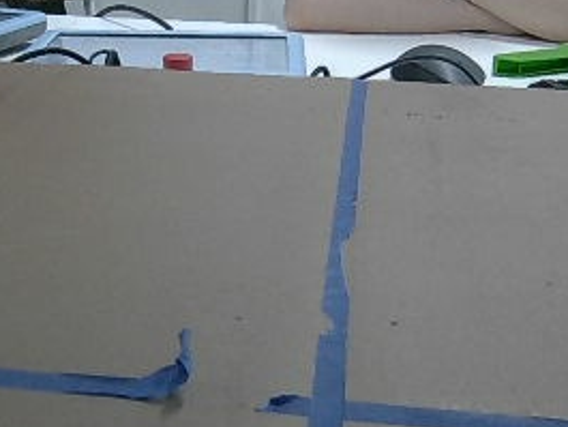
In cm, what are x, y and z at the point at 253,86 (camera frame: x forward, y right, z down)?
(65.1, -2.0, -8.3)

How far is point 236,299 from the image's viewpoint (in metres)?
0.370

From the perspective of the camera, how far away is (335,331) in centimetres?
35.1

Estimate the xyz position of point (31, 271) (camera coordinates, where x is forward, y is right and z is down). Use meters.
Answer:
(0.383, -0.099, 0.023)

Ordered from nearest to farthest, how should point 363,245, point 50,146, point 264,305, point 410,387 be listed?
point 410,387 → point 264,305 → point 363,245 → point 50,146

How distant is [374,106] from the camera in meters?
0.617

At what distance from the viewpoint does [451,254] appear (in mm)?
416

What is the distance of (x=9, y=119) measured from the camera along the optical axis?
1.851 feet

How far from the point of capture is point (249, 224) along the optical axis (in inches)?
17.16

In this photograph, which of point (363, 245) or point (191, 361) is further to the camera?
point (363, 245)

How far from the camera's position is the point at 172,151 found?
0.524m

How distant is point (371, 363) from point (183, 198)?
16.2 cm

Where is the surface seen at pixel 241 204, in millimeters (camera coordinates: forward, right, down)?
(457, -20, -4)

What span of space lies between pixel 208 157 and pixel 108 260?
0.434 ft

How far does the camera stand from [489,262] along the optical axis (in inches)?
16.16

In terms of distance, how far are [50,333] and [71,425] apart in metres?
0.056

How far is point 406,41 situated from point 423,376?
98.9cm

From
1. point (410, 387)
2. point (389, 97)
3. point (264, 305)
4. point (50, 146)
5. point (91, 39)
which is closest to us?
point (410, 387)

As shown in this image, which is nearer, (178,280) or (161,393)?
(161,393)

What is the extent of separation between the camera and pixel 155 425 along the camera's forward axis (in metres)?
0.292

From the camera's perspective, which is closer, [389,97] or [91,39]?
[389,97]

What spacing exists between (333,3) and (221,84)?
2.216 feet

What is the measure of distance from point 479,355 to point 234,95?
332 millimetres
